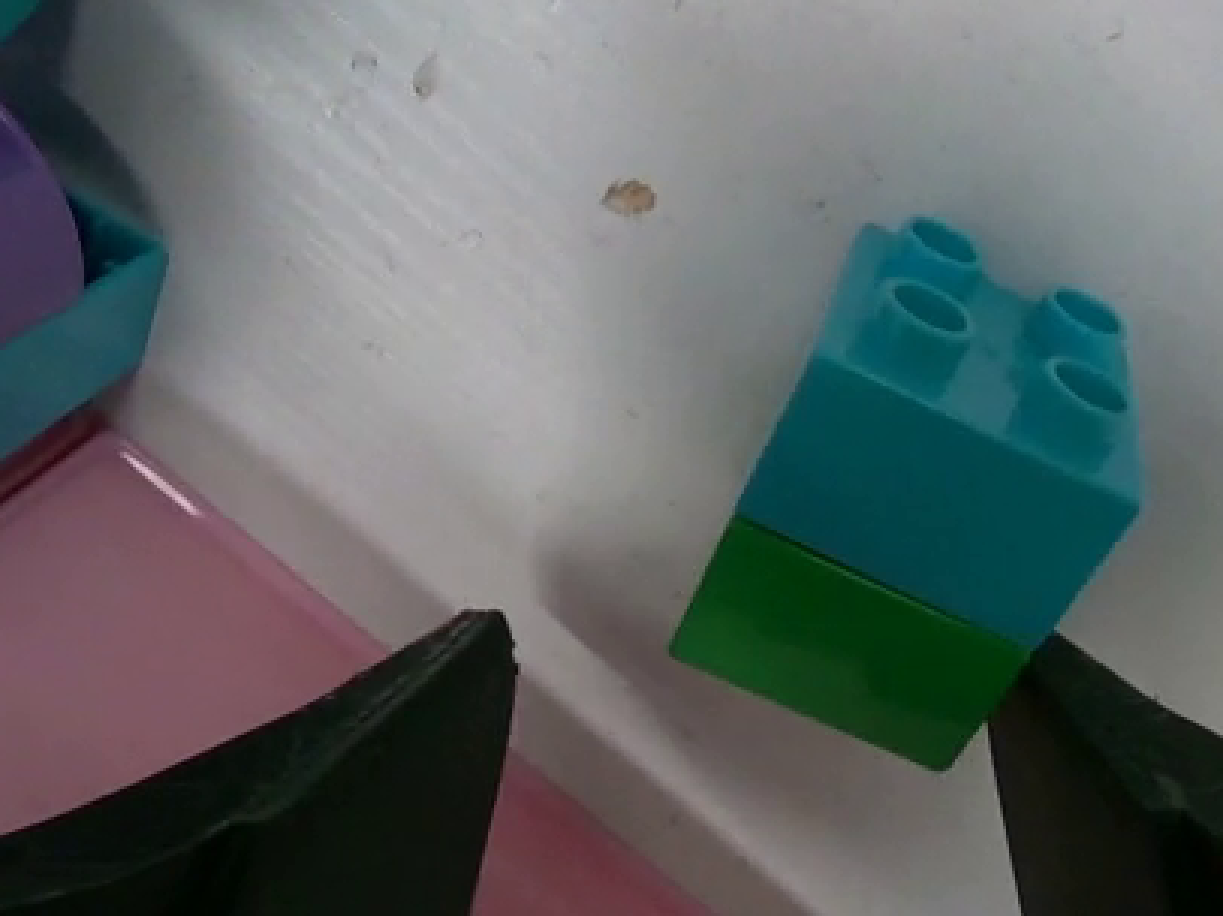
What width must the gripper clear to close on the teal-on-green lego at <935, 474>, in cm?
3.2 centimeters.

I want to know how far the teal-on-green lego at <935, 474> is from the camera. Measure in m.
0.104 meters.

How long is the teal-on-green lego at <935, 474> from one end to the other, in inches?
1.9 inches.

